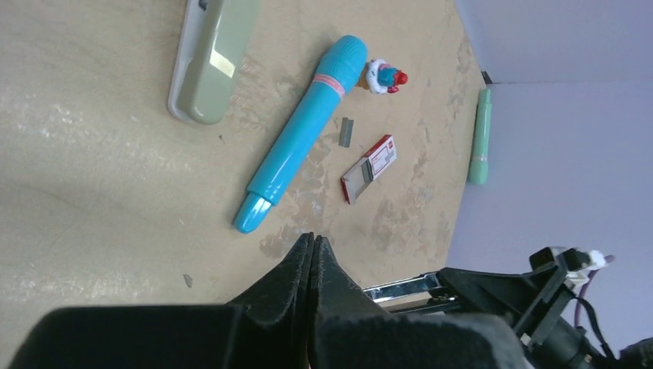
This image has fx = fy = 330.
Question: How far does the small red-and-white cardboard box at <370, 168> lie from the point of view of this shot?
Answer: ~46.0 cm

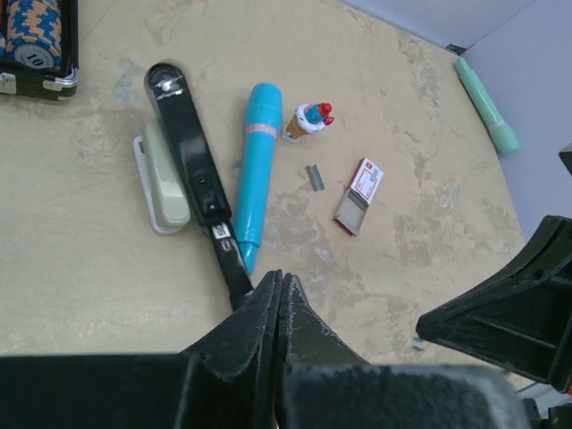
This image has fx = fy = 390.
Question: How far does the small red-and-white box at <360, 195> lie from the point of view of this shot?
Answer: ~53.4 cm

